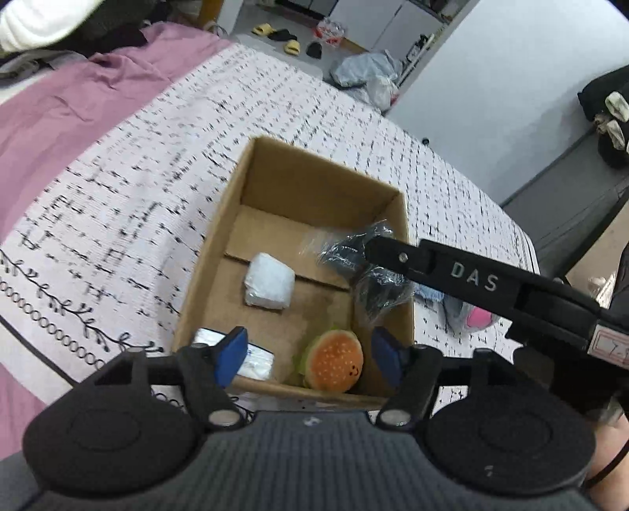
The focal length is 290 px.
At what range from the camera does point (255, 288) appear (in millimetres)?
245

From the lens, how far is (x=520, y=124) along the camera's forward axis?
113.3 centimetres

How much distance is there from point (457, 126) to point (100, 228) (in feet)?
5.361

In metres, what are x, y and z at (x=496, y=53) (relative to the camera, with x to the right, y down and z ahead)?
(0.892, -1.004, 0.912)

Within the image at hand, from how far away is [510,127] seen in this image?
1.175m

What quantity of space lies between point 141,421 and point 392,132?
2.095 ft

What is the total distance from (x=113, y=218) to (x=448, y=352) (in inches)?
16.56

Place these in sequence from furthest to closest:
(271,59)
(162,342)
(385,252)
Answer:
(271,59)
(162,342)
(385,252)

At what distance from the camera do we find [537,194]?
4.124 feet

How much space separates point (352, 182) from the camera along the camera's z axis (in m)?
0.269

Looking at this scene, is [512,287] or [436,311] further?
[436,311]

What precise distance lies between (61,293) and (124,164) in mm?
166

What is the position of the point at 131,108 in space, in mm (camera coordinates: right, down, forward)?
(-268, -230, 333)

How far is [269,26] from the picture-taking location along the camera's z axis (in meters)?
1.588

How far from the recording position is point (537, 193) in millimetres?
1260

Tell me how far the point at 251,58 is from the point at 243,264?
1.617ft

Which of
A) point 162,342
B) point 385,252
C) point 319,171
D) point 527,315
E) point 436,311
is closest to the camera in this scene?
point 527,315

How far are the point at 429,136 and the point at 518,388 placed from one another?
5.489 feet

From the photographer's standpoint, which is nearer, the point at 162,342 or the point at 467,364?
the point at 467,364

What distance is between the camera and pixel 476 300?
0.098m

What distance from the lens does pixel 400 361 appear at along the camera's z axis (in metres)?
0.098

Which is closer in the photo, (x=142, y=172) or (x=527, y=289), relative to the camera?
(x=527, y=289)

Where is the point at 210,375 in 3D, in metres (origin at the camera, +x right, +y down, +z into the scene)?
(-0.029, 0.033, 0.078)
